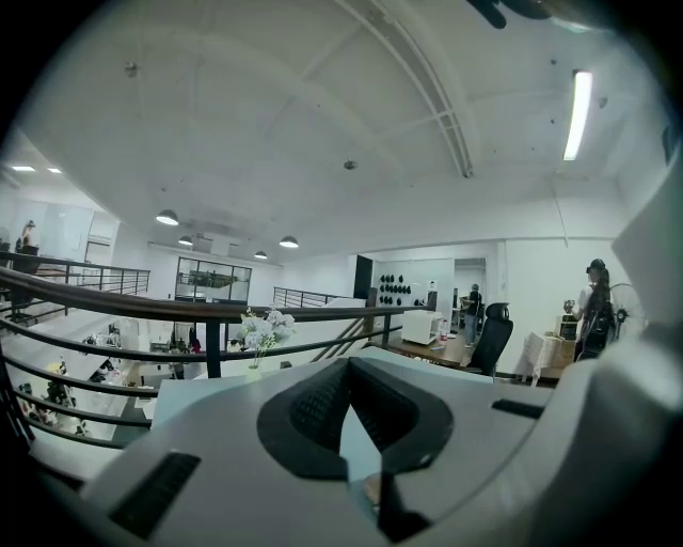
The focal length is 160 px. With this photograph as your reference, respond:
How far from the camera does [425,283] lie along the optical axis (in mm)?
4397

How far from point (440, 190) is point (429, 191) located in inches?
8.18

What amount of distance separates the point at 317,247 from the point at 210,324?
14.466 feet

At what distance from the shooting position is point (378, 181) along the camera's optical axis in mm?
3082

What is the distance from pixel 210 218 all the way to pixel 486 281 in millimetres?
8390

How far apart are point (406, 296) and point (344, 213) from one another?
3.069 metres

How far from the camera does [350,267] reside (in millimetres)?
4703

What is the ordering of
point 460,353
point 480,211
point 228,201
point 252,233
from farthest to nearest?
point 252,233
point 228,201
point 480,211
point 460,353

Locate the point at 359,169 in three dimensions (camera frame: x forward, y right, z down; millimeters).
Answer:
(2809, 303, -2090)

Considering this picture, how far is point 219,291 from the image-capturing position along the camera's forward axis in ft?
18.654

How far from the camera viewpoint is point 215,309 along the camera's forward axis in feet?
1.800

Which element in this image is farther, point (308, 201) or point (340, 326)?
point (308, 201)

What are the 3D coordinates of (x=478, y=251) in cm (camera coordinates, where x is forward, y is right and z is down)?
(338.1, 343.9, -62.3)

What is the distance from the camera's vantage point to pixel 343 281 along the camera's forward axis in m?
4.700

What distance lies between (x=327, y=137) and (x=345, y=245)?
7.988ft

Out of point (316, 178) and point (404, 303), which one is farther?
point (404, 303)

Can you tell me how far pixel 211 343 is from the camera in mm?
532

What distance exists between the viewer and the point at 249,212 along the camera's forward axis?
4252 millimetres

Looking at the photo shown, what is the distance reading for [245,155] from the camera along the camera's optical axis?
2354 millimetres

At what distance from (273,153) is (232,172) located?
116.3cm

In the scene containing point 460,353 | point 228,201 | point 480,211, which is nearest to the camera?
point 460,353

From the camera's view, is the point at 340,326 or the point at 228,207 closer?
the point at 340,326

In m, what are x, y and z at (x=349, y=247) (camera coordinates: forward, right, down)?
(3.949, 0.146, -0.712)
